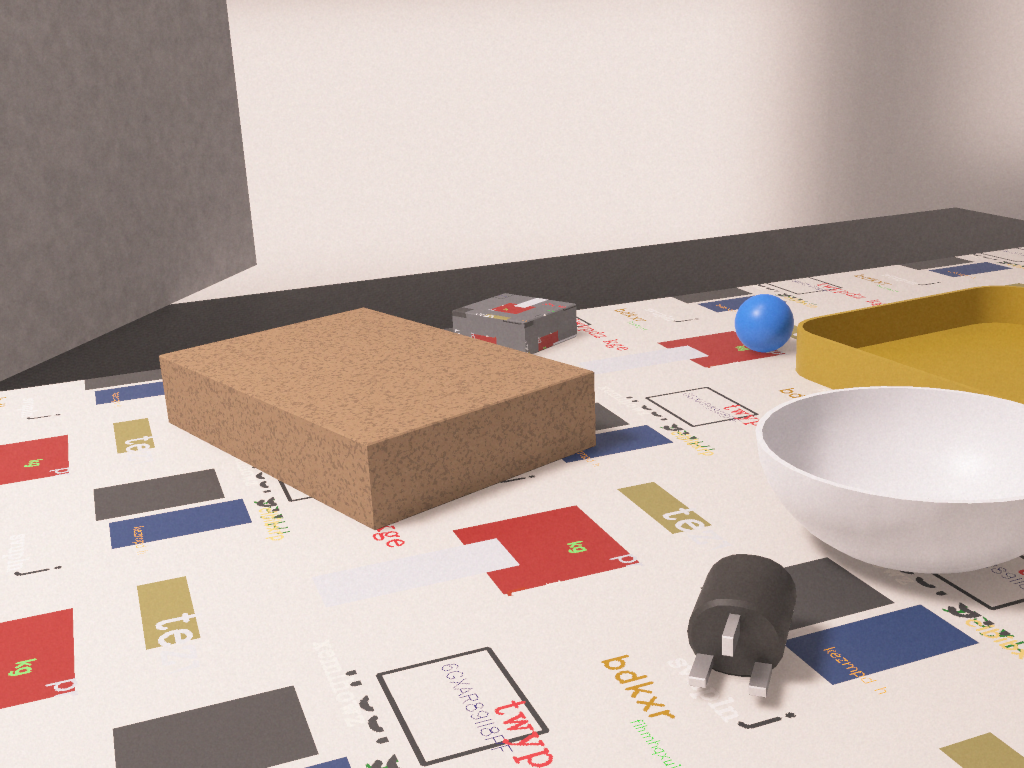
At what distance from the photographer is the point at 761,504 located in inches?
22.80

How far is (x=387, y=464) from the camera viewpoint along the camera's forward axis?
1.854 ft

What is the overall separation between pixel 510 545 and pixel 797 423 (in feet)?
0.52

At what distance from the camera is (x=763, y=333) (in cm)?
81.0

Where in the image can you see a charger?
[741, 620]

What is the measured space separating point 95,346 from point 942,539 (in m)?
4.39

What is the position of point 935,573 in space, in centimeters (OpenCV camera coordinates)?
(18.4, 8.2, 49.0)

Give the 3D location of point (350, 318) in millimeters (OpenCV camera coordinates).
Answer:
(-114, -46, 793)

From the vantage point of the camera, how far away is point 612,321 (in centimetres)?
93.5

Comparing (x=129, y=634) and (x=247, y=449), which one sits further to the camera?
(x=247, y=449)

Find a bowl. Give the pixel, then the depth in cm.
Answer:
(904, 462), 57.8 cm

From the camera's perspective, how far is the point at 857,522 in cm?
47.0

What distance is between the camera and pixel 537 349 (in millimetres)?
857

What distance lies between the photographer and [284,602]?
0.50 meters

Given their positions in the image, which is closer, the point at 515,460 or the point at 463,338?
the point at 515,460

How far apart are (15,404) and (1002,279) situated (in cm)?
82.8

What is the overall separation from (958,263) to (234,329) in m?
3.86

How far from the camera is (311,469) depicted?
1.981ft

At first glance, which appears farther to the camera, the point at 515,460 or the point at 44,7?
the point at 44,7
